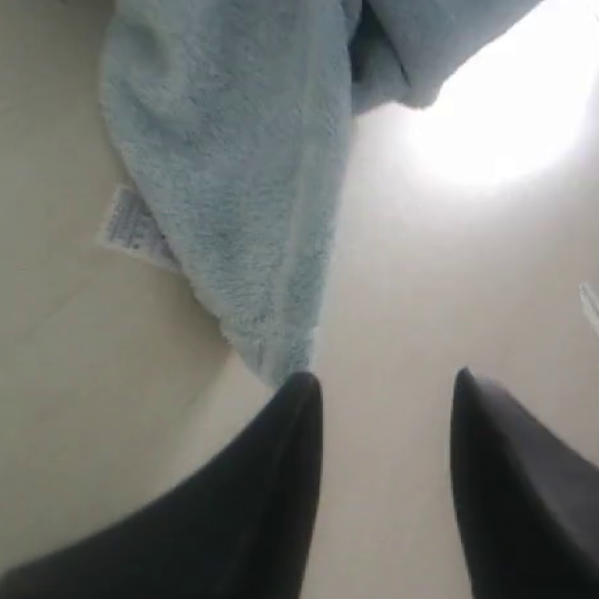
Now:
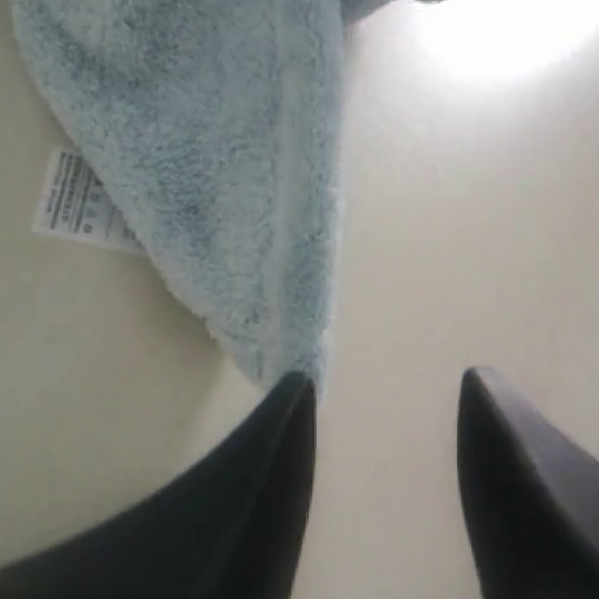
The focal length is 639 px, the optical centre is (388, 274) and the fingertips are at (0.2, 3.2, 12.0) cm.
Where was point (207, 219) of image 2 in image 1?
[233, 243]
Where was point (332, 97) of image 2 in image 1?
[340, 160]
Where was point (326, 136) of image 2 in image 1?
[332, 185]
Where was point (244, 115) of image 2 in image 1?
[270, 169]
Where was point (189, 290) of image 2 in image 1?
[212, 295]
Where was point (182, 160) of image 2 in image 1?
[219, 200]
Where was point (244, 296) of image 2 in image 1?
[255, 300]
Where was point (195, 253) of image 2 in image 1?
[221, 267]
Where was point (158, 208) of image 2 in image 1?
[196, 233]
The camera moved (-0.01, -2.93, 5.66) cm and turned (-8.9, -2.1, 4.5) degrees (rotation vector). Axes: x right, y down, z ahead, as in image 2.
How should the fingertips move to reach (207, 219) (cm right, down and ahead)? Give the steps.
In image 1: (233, 243)
Lens distortion: small
Corrected for the turn = (233, 243) rotated by (8.9, 2.1, -4.5) degrees = (249, 154)
Parallax in y = 154 - 219 = -65 px
Pixels from centre = 154 - 274 = -120 px
Depth = (focal length * move down - pixels from centre * move ahead) / parallax = (639 * (-2.93) - (-120) * 5.66) / (-65) = (-1872.27 - (-679.2)) / (-65) = -1193.07 / (-65) = 18.4 cm
Right of the camera = (x - centre x) * depth / focal length = (207 - 388) * 18.4 / 639 = -5.2 cm
Down from the camera = (y - centre y) * depth / focal length = (219 - 274) * 18.4 / 639 = -1.6 cm
From the fingertips = (right, down, depth) - fingertips = (-5.2, -1.6, 18.4) - (0.2, 3.2, 12.0) = (-5.4, -4.8, 6.4) cm
Would the fingertips close on that exact spot? no
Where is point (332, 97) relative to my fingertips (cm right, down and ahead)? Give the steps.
In image 1: (340, 160)
Lens distortion: small
Corrected for the turn = (340, 160) rotated by (8.9, 2.1, -4.5) degrees = (349, 58)
Parallax in y = 58 - 97 = -39 px
Pixels from centre = 58 - 274 = -216 px
Depth = (focal length * move down - pixels from centre * move ahead) / parallax = (639 * (-2.93) - (-216) * 5.66) / (-39) = (-1872.27 - (-1222.56)) / (-39) = -649.71 / (-39) = 16.7 cm
Right of the camera = (x - centre x) * depth / focal length = (332 - 388) * 16.7 / 639 = -1.5 cm
Down from the camera = (y - centre y) * depth / focal length = (97 - 274) * 16.7 / 639 = -4.6 cm
From the fingertips = (right, down, depth) - fingertips = (-1.5, -4.6, 16.7) - (0.2, 3.2, 12.0) = (-1.7, -7.8, 4.7) cm
Would the fingertips close on that exact spot? no
